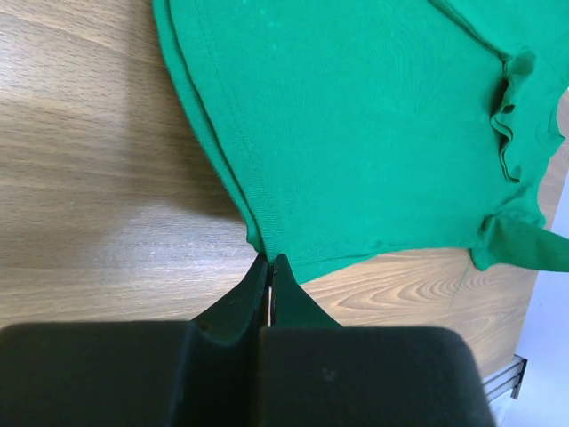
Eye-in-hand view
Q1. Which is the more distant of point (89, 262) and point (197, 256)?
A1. Point (197, 256).

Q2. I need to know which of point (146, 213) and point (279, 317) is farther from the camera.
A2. Point (146, 213).

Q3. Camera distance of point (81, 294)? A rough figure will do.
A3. 17 cm.

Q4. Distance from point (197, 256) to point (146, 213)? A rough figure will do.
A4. 4 cm.

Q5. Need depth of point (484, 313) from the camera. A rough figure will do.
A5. 55 cm.

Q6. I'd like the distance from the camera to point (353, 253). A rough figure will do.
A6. 28 cm.

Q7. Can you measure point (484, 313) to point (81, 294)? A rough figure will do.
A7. 57 cm.

